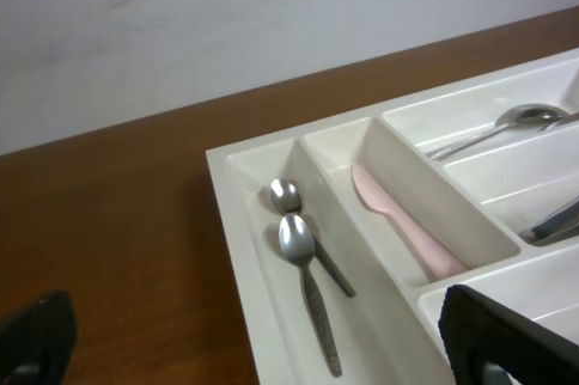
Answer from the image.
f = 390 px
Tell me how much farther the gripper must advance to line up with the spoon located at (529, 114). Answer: 323 millimeters
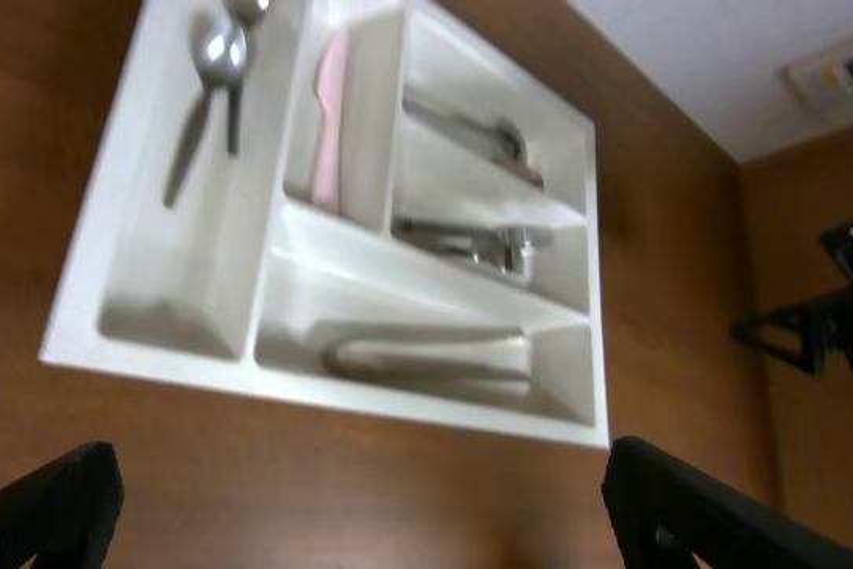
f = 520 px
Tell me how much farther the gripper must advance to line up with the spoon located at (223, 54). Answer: 293 millimeters
